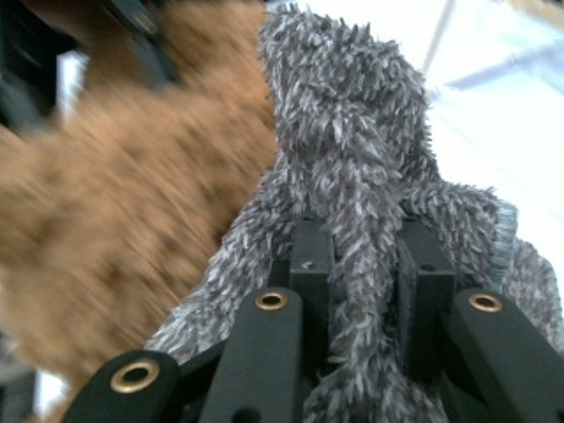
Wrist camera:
- between pixel 319,288 and pixel 106,173 which is further from camera
= pixel 106,173
- please estimate depth for pixel 201,43
In mm, please. Just the number.
= 200
- distance camera pixel 214,163
In mm, please. Just the number.
= 157
- Which object has the greater depth, pixel 89,189 or pixel 455,242?
= pixel 89,189
- What is the distance between the camera and pixel 425,200, in mm? Just the number.
= 99
- I'm wondering how far pixel 455,242 is from pixel 214,163. In mm, please. Just the number.
= 100
